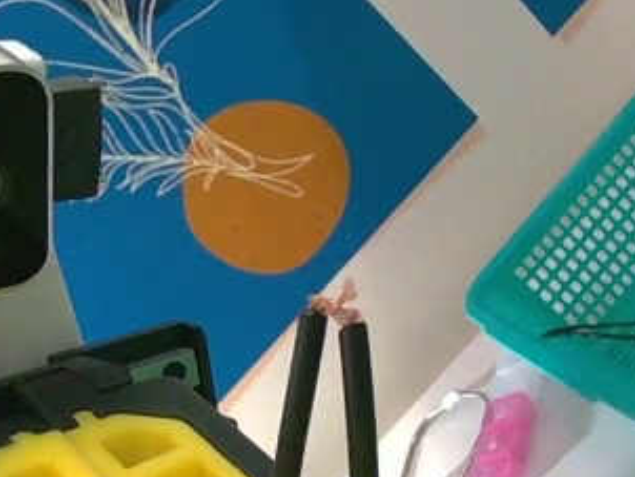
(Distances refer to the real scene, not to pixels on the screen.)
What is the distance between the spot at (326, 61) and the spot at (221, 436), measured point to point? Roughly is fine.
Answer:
655 millimetres
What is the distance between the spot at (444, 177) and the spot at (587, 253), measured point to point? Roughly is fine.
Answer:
210 millimetres
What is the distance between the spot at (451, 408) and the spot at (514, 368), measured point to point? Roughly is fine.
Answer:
85 millimetres
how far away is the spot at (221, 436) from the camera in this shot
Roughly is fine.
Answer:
141 millimetres
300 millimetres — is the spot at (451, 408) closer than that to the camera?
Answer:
Nope
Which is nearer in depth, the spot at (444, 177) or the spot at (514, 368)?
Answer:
The spot at (514, 368)
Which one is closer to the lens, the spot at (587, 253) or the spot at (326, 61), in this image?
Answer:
The spot at (587, 253)
